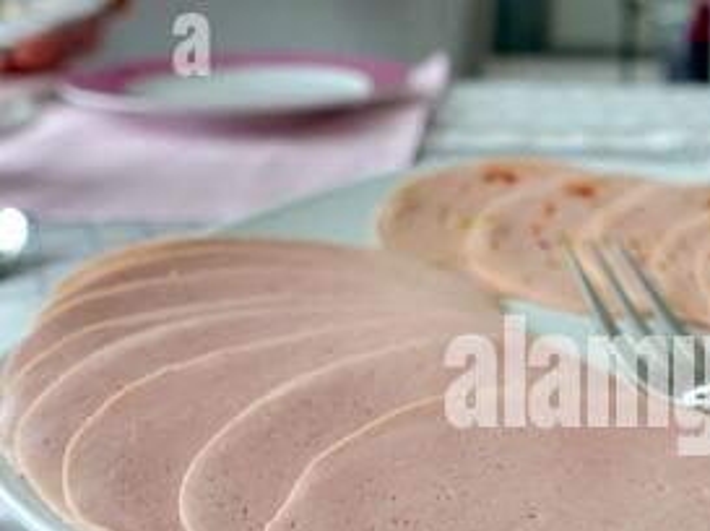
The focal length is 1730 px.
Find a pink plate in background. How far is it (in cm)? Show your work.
Pixel: (240, 87)
Edges: (61, 92), (409, 76)
Apparent size = sqrt((409 - 61)^2 + (92 - 76)^2) = 348 px
True size ≈ 19.5 cm
Depth = focal length * true size / apparent size = 1730 * 19.5 / 348 = 96.9 cm
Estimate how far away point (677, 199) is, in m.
0.795
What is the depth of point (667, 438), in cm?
59.7
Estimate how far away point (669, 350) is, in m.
0.650
